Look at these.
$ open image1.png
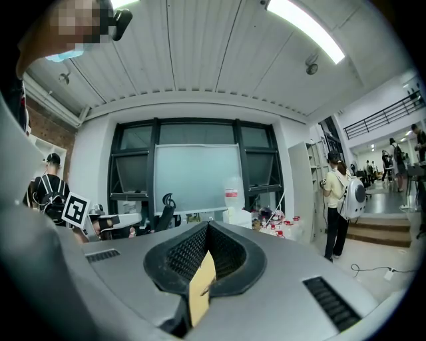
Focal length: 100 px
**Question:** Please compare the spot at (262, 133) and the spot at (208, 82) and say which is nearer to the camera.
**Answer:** The spot at (208, 82).

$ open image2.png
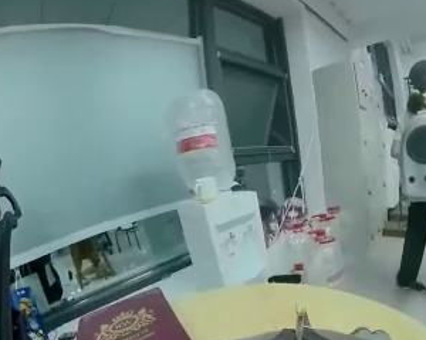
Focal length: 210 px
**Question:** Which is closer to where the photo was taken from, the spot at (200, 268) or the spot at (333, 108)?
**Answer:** The spot at (200, 268).

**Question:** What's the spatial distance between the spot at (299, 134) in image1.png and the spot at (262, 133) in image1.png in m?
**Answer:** 0.95m.

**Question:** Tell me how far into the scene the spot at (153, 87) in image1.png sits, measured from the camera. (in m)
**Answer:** 1.29m.

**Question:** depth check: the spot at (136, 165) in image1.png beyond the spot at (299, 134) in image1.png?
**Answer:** Nope.

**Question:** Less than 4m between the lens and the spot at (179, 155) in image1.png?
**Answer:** Yep.

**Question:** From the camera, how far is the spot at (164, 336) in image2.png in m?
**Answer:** 0.24m.

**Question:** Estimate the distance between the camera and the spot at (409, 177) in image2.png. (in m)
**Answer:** 0.74m.

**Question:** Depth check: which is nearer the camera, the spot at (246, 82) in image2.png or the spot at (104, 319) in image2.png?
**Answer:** The spot at (104, 319) in image2.png.

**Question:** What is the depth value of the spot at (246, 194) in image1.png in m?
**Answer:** 1.75m.

